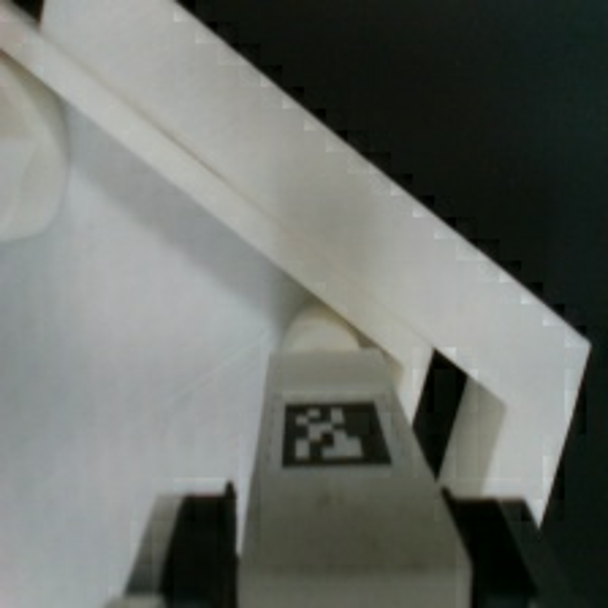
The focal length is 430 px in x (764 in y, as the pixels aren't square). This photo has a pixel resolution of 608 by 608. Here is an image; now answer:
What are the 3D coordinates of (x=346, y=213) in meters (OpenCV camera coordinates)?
(0.011, -0.015, 0.130)

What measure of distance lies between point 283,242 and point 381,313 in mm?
33

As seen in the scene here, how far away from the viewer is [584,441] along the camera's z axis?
165 millimetres

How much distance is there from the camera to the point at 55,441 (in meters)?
0.163

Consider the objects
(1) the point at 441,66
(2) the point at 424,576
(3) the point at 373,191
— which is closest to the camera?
(2) the point at 424,576

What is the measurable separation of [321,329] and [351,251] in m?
0.018

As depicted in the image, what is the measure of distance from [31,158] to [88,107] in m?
0.025

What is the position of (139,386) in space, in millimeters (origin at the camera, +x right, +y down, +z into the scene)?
(-63, 18, 161)

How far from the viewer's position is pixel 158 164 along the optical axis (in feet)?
0.419

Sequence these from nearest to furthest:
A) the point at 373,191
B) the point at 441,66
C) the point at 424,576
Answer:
the point at 424,576 → the point at 373,191 → the point at 441,66

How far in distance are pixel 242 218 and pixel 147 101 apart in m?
0.034

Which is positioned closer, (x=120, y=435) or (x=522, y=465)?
(x=522, y=465)

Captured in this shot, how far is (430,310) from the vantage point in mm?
133

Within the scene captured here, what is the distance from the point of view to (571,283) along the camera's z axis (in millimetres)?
160

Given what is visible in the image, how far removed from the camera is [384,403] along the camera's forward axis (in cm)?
9.2

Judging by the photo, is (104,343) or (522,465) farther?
(104,343)

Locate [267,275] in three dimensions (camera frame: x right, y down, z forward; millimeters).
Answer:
(-15, -5, 158)

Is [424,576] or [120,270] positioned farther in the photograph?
[120,270]

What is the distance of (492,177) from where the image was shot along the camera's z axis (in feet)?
0.514

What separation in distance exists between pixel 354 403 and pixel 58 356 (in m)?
0.122

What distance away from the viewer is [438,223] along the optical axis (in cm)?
13.1

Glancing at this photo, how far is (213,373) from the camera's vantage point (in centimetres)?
16.1

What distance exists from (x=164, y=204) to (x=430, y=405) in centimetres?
10.7
